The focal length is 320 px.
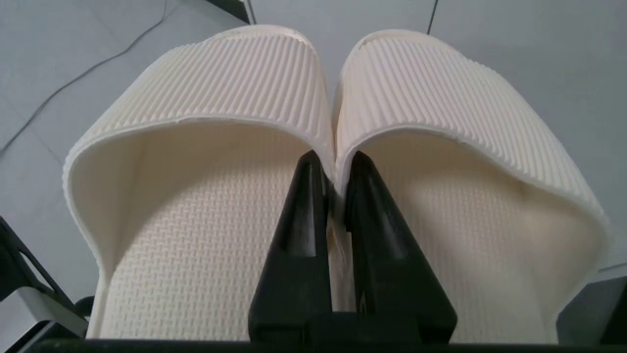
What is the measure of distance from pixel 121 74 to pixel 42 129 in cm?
31.3

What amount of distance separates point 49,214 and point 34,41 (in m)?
0.759

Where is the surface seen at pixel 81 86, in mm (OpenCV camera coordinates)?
(-762, -291, 1059)

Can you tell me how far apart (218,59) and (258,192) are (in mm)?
71

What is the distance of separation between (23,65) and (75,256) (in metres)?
0.838

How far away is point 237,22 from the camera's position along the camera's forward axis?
1.071 meters

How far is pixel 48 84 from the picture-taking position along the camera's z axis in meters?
1.101

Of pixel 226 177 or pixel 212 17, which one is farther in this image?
pixel 212 17

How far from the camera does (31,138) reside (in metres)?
1.026

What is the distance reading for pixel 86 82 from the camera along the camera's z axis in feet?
3.484

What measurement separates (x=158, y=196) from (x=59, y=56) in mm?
1372

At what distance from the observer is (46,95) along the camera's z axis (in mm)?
1083

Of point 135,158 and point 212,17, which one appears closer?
point 135,158

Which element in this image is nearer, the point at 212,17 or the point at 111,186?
the point at 111,186

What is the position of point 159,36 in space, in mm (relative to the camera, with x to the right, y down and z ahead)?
(-519, -473, 1094)

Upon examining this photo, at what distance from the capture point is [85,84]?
105.9 cm

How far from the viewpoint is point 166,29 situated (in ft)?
3.620

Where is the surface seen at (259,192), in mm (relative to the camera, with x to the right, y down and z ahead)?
(-25, 9, 161)

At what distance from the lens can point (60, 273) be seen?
32.22 inches

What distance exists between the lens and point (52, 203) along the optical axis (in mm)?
908

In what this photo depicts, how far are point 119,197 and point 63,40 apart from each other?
1413 mm
